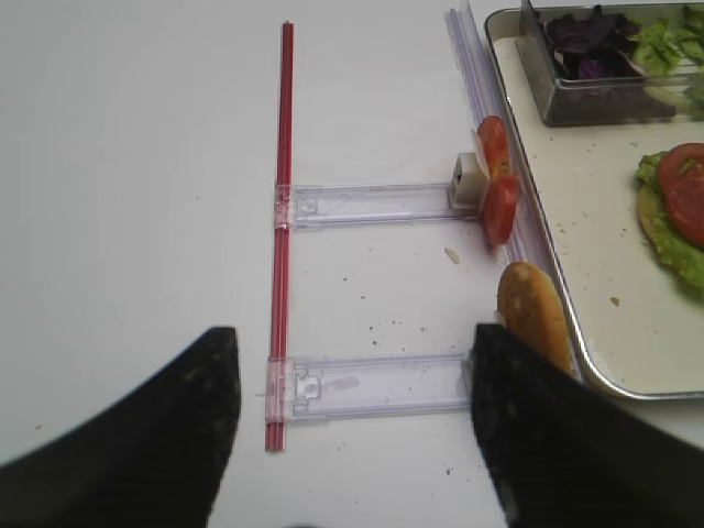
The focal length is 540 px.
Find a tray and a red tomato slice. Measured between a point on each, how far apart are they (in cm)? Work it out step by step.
Tray: at (636, 327), depth ~ 35.2 cm
Red tomato slice: at (502, 197), depth ~ 34.8 cm
Offset in the image plane ~ 12.1 cm
Depth offset = 35.2 - 34.8 = 0.4 cm
Distance = sqrt(offset in the image plane**2 + depth offset**2) = sqrt(12.1**2 + 0.4**2) = 12.1 cm
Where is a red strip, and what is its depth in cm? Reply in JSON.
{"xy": [282, 237], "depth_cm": 39.4}
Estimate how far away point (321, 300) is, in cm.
36.5
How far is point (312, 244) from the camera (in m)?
0.390
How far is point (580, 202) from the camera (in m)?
0.408
